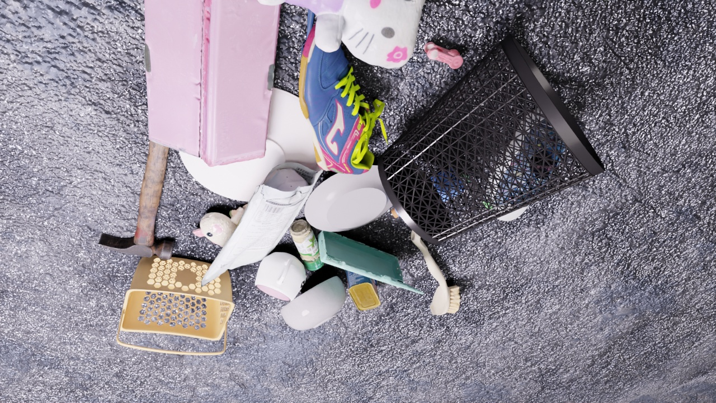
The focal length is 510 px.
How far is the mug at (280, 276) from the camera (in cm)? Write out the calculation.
Edges: (259, 264), (303, 284)
Real size ≈ 8.9 cm
Size in pixels = √((303 - 259)² + (284 - 264)²) = 48 px
Distance from the camera = focal length × real size / size in pixels = 510 × 8.9 / 48 = 94.6 cm
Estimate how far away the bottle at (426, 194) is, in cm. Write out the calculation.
Edges: (389, 185), (466, 185)
Real size ≈ 13.3 cm
Size in pixels = 466 - 389 = 77 px
Distance from the camera = focal length × real size / size in pixels = 510 × 13.3 / 77 = 88.1 cm
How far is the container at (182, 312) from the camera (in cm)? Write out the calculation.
Edges: (122, 308), (234, 307)
Real size ≈ 20.3 cm
Size in pixels = √((234 - 122)² + (308 - 307)²) = 112 px
Distance from the camera = focal length × real size / size in pixels = 510 × 20.3 / 112 = 92.4 cm
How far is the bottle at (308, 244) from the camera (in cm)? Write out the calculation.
Edges: (295, 220), (317, 269)
Real size ≈ 10.0 cm
Size in pixels = √((317 - 295)² + (269 - 220)²) = 54 px
Distance from the camera = focal length × real size / size in pixels = 510 × 10.0 / 54 = 94.4 cm
